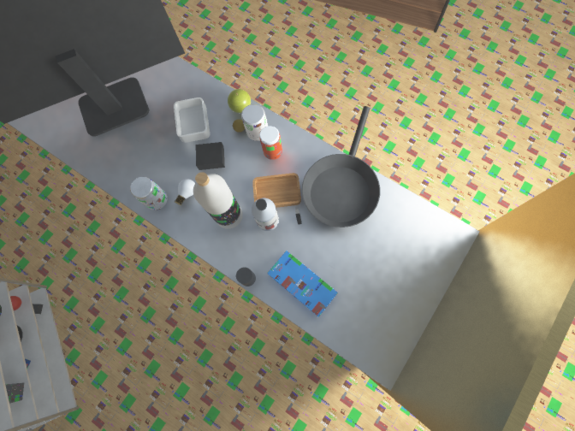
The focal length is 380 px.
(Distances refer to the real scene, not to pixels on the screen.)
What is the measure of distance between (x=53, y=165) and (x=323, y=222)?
1840 mm

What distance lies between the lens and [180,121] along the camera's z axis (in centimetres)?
131.0

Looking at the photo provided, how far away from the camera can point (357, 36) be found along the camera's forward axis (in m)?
2.354

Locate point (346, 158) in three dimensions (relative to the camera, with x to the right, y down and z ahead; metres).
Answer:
(0.186, -0.181, 1.201)

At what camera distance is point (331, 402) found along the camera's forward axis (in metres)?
1.777

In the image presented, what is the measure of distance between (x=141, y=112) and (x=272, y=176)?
0.520 m

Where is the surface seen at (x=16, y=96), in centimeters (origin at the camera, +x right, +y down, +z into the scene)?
(-79.6, -35.2, 114.4)

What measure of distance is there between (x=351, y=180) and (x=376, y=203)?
119mm

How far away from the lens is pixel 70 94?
3.994ft

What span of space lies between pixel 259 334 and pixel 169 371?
0.465 m

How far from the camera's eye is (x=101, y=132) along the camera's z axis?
131.0cm

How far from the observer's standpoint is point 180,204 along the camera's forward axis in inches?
47.04

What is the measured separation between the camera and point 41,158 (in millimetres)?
2241

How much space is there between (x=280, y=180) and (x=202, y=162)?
0.256 meters

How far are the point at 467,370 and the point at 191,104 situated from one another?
3.692ft

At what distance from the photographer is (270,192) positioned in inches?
47.89

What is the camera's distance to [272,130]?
115.0 centimetres

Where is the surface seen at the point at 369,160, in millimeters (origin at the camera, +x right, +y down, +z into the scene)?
(457, -309, 2113)
